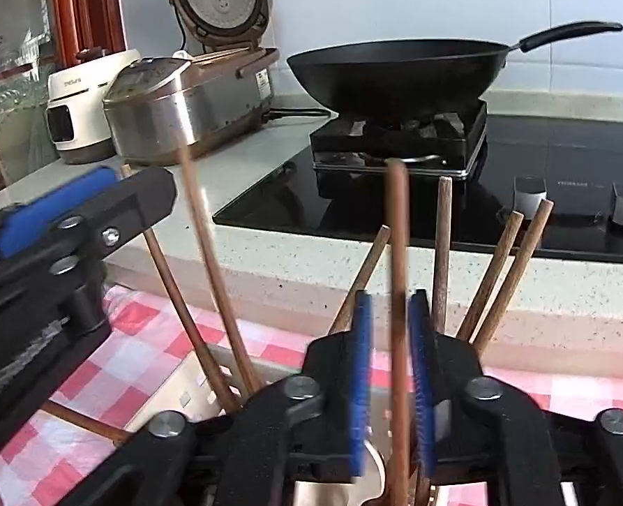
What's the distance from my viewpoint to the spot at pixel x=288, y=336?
17.9 inches

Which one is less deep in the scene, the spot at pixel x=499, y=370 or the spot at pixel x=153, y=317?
The spot at pixel x=499, y=370

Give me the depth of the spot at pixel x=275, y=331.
18.2 inches

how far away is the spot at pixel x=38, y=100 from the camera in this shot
47.0 inches

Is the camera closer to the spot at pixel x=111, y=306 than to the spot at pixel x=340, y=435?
No

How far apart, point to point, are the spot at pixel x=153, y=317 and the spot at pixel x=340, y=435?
19.3 inches

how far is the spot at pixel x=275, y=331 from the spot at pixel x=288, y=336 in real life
0.7 inches

